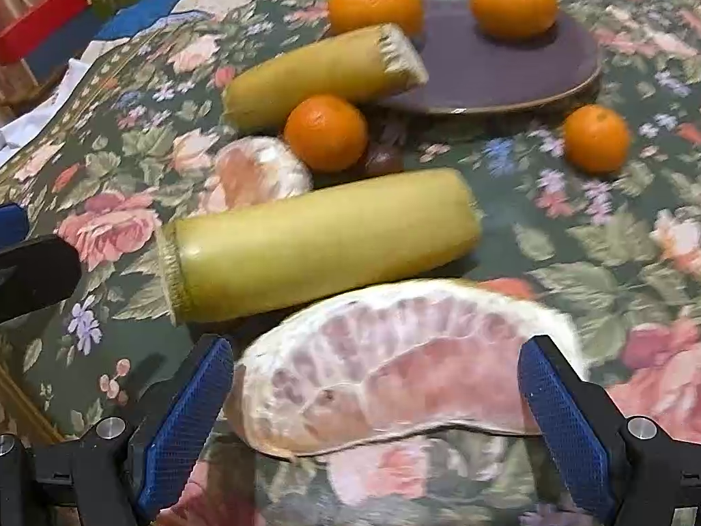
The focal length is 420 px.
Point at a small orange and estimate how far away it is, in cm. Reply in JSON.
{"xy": [326, 130], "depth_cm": 17.9}
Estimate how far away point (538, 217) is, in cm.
17.1
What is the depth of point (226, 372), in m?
0.105
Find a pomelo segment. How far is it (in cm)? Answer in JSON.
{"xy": [387, 361], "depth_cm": 12.1}
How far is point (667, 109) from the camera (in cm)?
21.6
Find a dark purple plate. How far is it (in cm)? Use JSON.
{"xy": [474, 72], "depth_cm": 25.1}
